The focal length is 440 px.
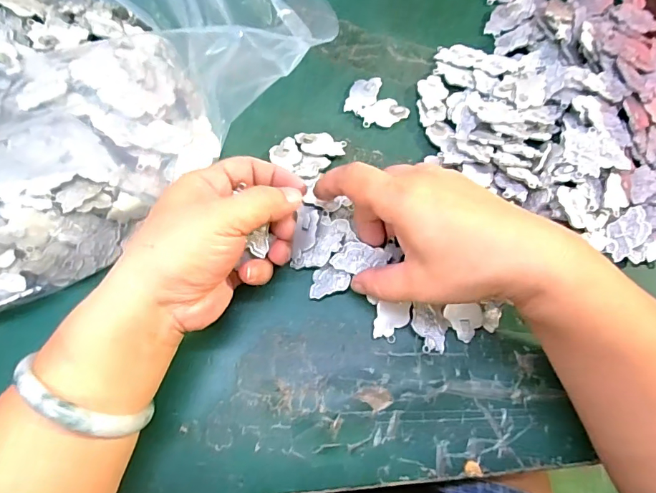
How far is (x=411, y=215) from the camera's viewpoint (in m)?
0.22

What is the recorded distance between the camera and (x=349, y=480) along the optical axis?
0.25 m

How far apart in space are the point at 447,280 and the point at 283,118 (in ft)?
0.61

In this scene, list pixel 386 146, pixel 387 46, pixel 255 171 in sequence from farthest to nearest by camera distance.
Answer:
pixel 387 46 → pixel 386 146 → pixel 255 171

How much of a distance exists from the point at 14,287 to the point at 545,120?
374 millimetres

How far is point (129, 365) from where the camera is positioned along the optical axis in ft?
0.71

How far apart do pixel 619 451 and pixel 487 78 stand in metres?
0.27

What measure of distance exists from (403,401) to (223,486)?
11.5 centimetres

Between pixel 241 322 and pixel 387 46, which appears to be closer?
pixel 241 322

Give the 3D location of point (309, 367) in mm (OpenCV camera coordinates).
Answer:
(-11, 76, 275)

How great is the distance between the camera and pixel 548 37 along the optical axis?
35.3 cm

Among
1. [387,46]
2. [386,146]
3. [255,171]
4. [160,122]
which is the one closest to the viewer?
[255,171]

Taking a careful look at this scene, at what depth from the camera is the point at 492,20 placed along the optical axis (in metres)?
0.37

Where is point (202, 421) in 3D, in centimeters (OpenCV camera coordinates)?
(-7.5, 10.4, 26.3)

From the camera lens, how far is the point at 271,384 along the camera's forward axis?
27.1 cm

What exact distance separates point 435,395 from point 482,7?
1.057ft

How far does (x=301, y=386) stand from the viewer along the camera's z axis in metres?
0.27

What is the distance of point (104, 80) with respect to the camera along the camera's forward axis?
0.29 m

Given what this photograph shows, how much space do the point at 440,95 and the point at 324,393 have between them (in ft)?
0.77

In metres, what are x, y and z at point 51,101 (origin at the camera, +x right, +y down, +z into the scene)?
(-0.175, -0.092, 0.278)

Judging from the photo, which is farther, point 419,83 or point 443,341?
point 419,83

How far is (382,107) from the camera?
33.9 cm

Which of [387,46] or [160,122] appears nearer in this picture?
[160,122]
